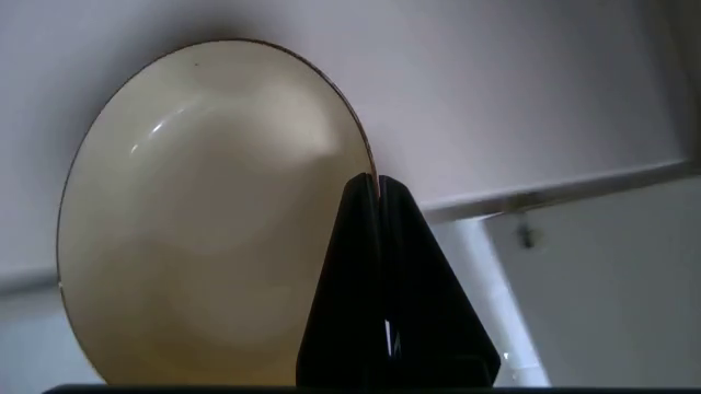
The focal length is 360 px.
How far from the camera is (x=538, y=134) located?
0.654ft

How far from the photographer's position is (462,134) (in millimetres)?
199

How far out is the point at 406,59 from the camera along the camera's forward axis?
200 mm

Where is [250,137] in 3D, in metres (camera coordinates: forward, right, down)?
(0.184, -0.051, -0.030)

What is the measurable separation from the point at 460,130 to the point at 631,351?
0.701ft

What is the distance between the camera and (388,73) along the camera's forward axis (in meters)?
0.200

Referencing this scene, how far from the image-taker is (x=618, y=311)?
25.6 centimetres

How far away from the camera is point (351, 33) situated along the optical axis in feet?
0.658

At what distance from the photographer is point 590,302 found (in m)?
0.279

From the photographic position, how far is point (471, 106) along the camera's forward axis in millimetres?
199

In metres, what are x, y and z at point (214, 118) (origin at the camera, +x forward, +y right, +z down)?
(0.187, -0.071, -0.041)

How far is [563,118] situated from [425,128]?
7.8 cm

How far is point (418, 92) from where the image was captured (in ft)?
0.654

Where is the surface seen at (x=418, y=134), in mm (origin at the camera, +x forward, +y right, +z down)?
(199, 39, -35)

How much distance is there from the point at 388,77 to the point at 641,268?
213 mm

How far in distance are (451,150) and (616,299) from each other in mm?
176
